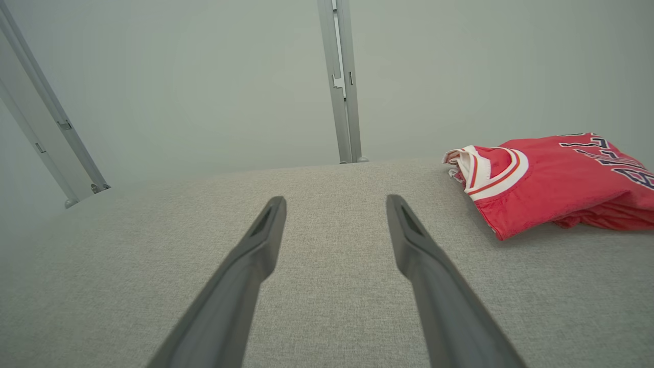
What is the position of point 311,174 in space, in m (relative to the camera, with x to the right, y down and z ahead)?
(-0.025, -0.017, 0.466)

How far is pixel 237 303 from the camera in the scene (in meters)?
0.06

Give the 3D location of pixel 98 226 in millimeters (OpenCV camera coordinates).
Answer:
(-387, 74, 417)

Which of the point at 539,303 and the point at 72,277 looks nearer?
the point at 539,303

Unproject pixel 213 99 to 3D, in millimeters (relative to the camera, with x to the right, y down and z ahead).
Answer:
(-351, -263, 789)

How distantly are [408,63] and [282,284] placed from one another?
658mm

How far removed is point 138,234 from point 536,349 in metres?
0.48

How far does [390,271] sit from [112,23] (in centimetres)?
101.1

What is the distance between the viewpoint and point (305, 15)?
2.134ft

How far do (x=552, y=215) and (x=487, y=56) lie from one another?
1.927 ft

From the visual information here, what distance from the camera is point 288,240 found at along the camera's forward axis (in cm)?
30.5

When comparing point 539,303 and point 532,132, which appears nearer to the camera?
point 539,303

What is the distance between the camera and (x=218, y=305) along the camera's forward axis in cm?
6.2

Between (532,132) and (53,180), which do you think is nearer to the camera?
(532,132)

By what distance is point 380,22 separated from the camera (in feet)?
2.10

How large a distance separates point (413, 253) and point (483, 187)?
0.793ft

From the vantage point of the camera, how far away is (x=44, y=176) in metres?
0.82

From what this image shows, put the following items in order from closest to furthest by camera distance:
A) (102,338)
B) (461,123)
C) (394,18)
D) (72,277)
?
(102,338) → (72,277) → (394,18) → (461,123)

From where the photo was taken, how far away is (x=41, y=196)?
809mm

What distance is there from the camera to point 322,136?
802mm

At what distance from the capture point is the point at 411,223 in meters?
0.09

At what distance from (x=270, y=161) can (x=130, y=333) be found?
2.194ft

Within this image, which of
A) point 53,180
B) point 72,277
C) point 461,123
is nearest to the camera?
point 72,277
